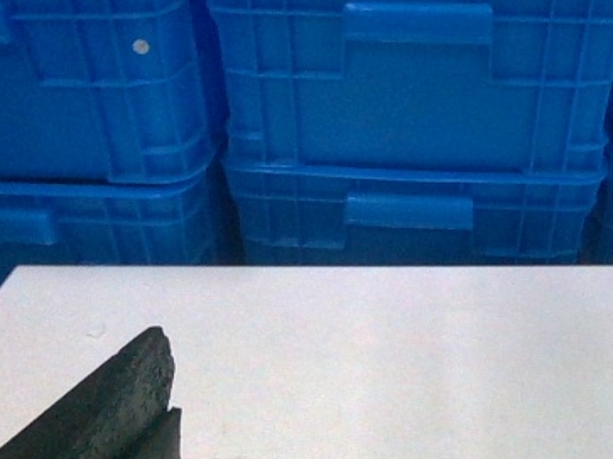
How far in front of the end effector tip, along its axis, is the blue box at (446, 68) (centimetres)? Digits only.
39.4

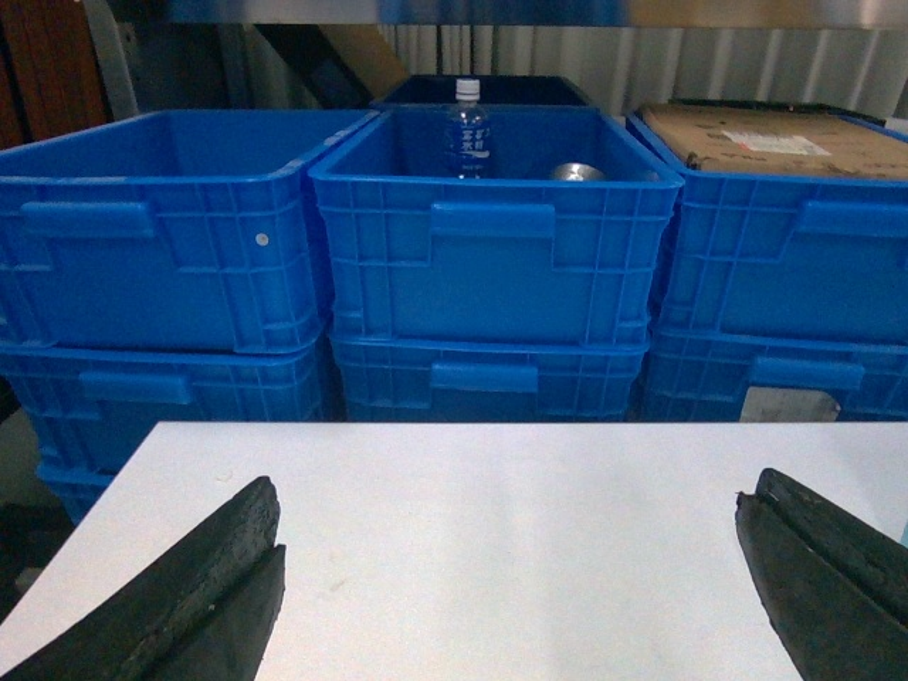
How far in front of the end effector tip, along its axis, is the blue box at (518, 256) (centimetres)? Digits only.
39.8

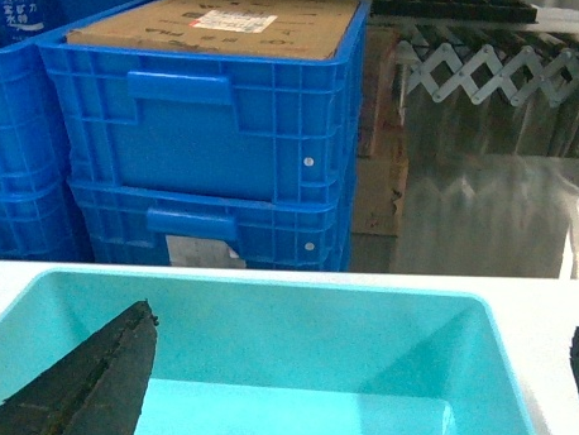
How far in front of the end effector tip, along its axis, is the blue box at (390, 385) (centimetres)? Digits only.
19.0

